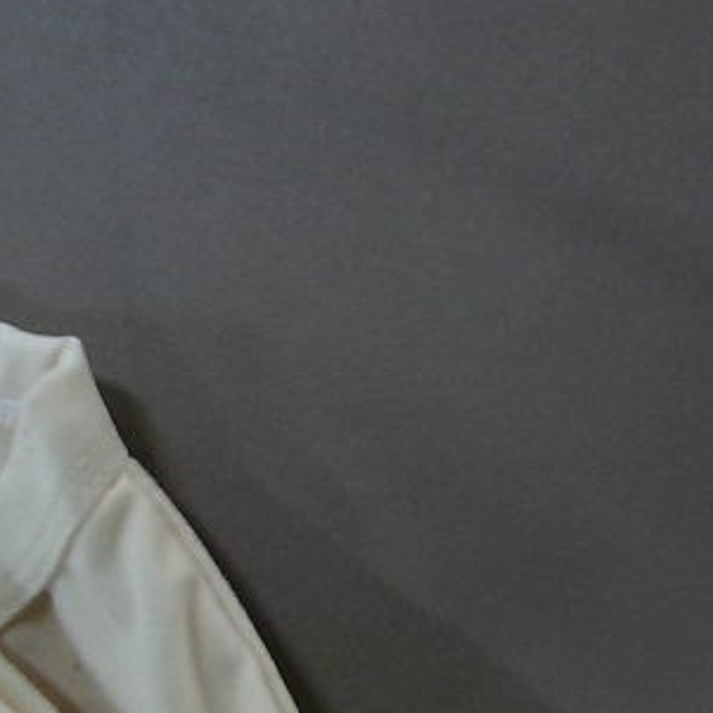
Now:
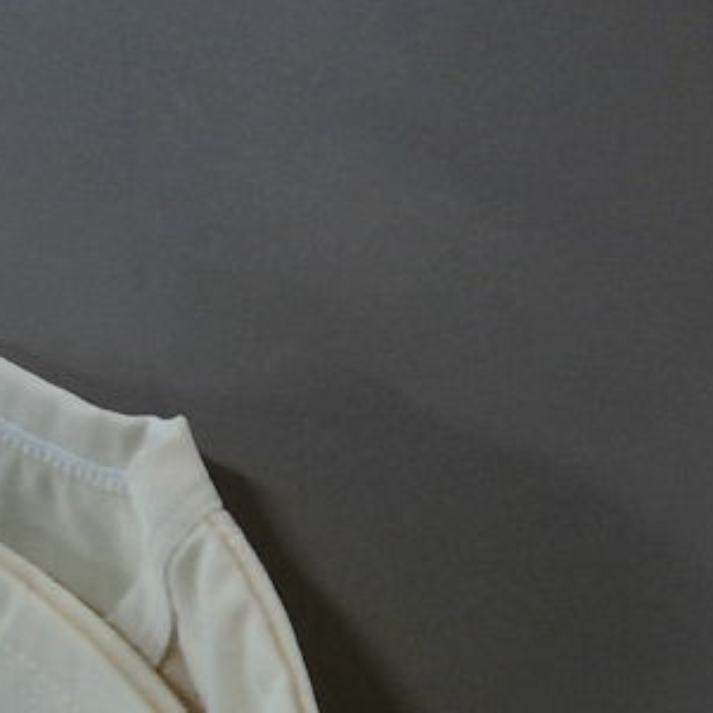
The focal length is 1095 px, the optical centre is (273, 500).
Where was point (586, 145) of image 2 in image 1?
[692, 101]
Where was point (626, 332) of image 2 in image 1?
out of view
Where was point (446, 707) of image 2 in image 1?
out of view
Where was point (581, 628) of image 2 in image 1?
[679, 711]
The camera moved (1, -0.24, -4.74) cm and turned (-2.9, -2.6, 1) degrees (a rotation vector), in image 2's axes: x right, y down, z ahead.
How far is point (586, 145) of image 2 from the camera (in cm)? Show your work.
Same point in image 1: (692, 101)
Lens distortion: small
With the camera's turn undone = (692, 101) rotated by (2.9, 2.6, -1) degrees = (751, 21)
Disparity in x = 751 - 586 = 165 px
Pixels from centre = 751 - 273 = 478 px
Depth = (focal length * move right - pixels from centre * move ahead) / disparity = (1095 * 1 - 478 * (-4.74)) / 165 = (1095 - (-2265.72)) / 165 = 3360.72 / 165 = 20.4 cm
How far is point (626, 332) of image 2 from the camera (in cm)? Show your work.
Same point in image 1: out of view, so can't triangulate
Estimated depth: about 20.6 cm
